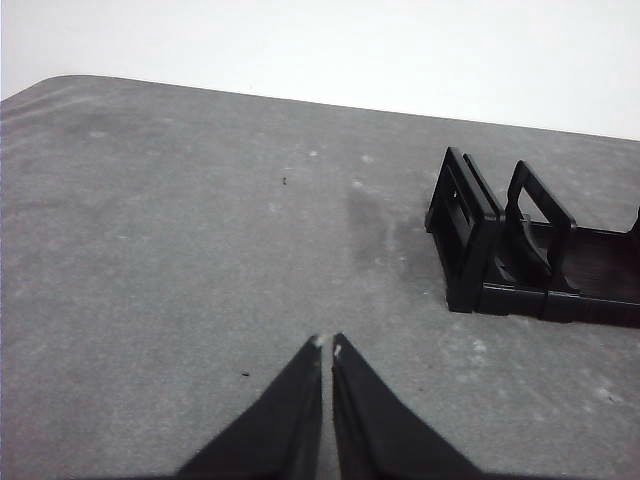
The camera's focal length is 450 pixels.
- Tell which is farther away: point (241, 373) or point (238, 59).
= point (238, 59)
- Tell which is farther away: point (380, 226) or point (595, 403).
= point (380, 226)
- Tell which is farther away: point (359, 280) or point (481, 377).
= point (359, 280)
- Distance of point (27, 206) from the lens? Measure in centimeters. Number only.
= 37.2
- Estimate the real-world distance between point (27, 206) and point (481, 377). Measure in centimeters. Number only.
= 36.9
